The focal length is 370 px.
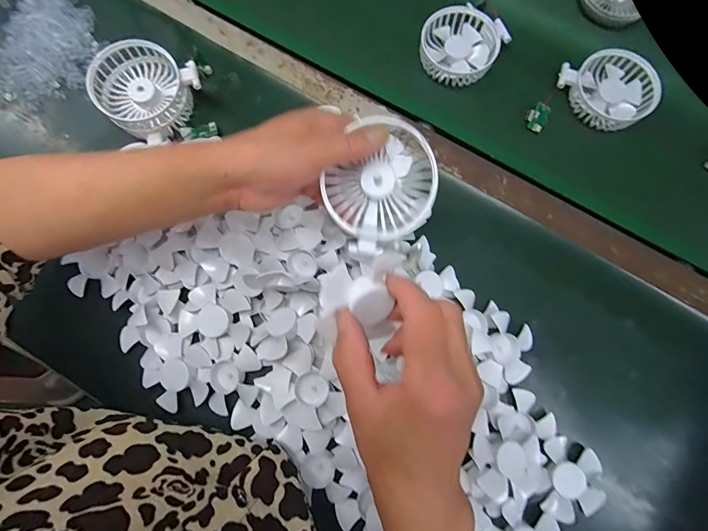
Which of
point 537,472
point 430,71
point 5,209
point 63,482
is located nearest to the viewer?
point 63,482

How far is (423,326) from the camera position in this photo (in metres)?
0.195

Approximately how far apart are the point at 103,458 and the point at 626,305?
47.3 centimetres

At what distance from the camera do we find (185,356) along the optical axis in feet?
1.217

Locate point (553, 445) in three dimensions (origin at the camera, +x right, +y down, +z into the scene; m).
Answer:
(0.195, 0.177, 0.364)

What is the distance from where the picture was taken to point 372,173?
303 mm

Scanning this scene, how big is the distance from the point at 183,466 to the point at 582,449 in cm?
36.0

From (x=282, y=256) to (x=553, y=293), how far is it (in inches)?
11.26

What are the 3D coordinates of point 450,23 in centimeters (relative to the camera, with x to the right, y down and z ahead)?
(11.7, -29.3, 44.8)

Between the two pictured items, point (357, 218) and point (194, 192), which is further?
point (357, 218)

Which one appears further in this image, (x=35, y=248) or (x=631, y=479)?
(x=631, y=479)

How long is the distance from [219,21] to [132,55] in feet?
0.391

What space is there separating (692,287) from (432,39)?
403 mm

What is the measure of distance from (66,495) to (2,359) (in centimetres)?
32.7

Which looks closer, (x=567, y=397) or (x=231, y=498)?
(x=231, y=498)

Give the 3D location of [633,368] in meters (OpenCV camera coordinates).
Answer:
(0.292, 0.107, 0.388)

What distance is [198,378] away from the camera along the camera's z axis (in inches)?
14.53

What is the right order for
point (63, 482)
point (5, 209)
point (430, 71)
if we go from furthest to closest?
point (430, 71)
point (5, 209)
point (63, 482)

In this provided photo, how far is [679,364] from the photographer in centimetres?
37.9

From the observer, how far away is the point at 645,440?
1.224 ft

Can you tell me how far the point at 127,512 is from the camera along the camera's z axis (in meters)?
0.210

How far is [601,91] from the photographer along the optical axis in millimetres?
427

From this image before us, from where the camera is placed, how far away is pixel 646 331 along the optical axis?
0.383 metres
